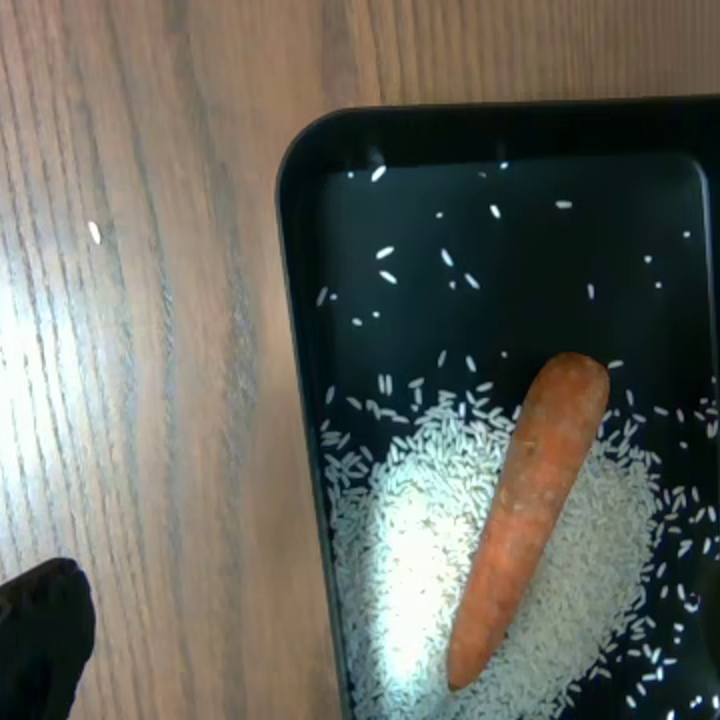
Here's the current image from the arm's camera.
If air were blown at the carrot from the photo's middle outward, which way would the carrot be pushed, left or right?
right
If this photo were printed on thin paper and viewed from the front, which side would the black tray at column 681, row 173 be on, right or left?
right
